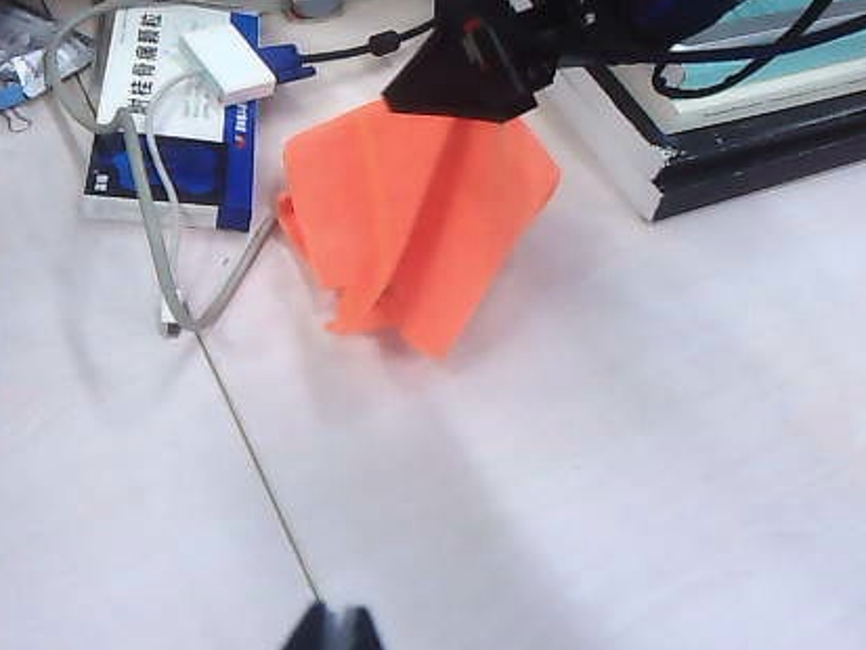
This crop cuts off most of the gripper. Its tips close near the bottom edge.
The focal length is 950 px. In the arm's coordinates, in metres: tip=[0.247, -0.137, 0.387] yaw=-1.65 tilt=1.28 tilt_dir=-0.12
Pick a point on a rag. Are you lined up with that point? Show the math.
Rag: pixel (414, 223)
Spot straight below the gripper: below the picture
Offset right in the picture ≈ 0.041 m
Offset up in the picture ≈ 0.338 m
Picture right, in the arm's axes = (cos(yaw), sin(yaw)) = (cos(-1.65), sin(-1.65)) = (-0.079, -0.997)
Picture up, in the arm's axes = (-sin(yaw), cos(yaw)) = (0.997, -0.079)
Move = offset right * picture right + offset up * picture up = 0.041 * (-0.079, -0.997) + 0.338 * (0.997, -0.079) = (0.334, -0.068) m
Target = tip + move = (0.247, -0.137) + (0.334, -0.068) = (0.581, -0.205) m
Length of the move = sqrt(0.334^2 + (-0.068)^2) = 0.341 m
Lined up (within 0.02 m)? 0.341 >= 0.02, so no
